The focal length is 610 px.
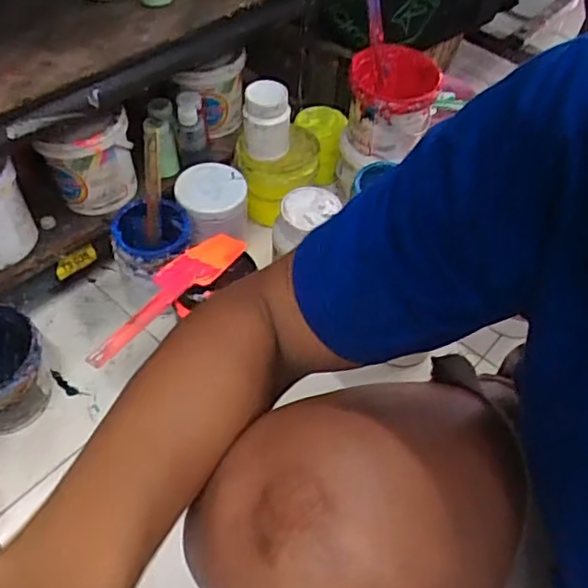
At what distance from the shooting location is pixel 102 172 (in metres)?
0.84

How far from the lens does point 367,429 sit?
0.31 meters

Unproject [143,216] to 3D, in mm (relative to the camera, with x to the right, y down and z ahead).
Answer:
(-207, -106, 843)

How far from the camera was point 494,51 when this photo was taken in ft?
4.01

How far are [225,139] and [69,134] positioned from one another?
290 mm

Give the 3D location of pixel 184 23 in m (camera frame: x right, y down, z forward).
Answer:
(-0.134, -0.331, 0.752)

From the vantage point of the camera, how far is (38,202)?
0.85 meters

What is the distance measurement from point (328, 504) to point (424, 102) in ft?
2.29

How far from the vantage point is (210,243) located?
772 millimetres

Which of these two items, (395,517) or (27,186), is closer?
(395,517)

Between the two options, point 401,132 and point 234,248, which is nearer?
point 234,248

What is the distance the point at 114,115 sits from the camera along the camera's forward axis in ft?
2.61

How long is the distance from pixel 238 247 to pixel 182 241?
8.2 centimetres

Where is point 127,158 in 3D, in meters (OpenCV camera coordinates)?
(-0.228, -0.186, 0.843)

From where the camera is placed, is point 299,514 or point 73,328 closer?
point 299,514

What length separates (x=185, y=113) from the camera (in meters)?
0.89

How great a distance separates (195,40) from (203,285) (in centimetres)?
30.0

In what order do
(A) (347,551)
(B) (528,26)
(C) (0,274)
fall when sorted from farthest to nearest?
(B) (528,26)
(C) (0,274)
(A) (347,551)

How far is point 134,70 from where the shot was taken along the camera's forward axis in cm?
72.0

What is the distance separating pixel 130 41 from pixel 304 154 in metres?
0.33

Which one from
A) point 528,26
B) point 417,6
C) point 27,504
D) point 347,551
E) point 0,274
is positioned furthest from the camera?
point 528,26

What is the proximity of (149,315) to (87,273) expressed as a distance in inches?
10.41

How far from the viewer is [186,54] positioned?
0.76 meters
